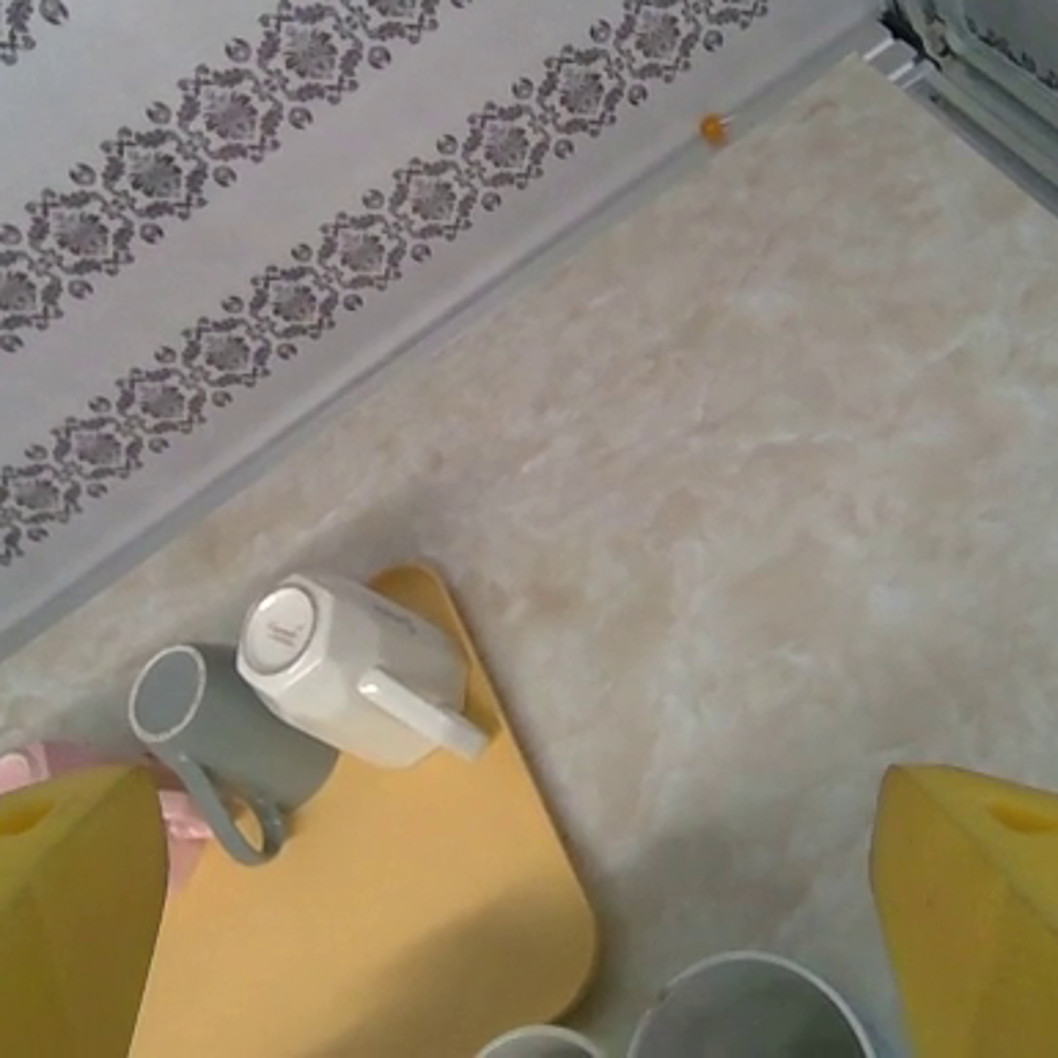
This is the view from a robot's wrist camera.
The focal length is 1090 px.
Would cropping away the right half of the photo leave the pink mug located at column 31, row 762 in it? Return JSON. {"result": "yes"}
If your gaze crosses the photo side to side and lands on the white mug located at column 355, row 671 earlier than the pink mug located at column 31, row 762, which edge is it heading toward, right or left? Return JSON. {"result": "left"}
